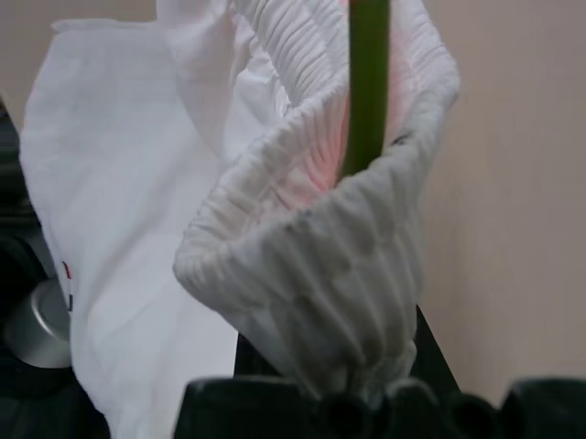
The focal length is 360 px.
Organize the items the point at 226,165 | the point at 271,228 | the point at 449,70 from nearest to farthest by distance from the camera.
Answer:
the point at 271,228 → the point at 449,70 → the point at 226,165

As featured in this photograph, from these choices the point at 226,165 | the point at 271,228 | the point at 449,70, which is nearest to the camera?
the point at 271,228

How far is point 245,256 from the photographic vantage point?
0.269ft

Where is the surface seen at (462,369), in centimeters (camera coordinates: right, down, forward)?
(9.9, 8.6, 20.4)

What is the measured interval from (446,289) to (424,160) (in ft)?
0.465

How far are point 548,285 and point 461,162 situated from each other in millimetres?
89

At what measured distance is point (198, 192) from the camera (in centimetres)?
20.9

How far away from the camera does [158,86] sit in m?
0.232

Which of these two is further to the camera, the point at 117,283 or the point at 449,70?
the point at 117,283

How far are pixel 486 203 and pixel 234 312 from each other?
192 mm

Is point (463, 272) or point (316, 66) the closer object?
point (316, 66)

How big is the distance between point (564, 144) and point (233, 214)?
0.231m

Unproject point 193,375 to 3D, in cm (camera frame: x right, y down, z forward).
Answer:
(-4.7, 7.7, 17.7)

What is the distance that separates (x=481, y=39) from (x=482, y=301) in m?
0.165

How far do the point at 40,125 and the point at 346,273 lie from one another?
0.234 m

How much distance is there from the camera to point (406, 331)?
0.297 ft

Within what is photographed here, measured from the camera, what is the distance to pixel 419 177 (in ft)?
0.311

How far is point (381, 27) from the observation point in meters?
0.098

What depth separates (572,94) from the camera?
230mm

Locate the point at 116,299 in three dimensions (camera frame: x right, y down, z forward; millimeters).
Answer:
(-98, 46, 204)

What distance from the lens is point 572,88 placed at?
23.1 cm

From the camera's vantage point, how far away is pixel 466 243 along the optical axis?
0.216 meters

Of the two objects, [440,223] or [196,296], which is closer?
[196,296]
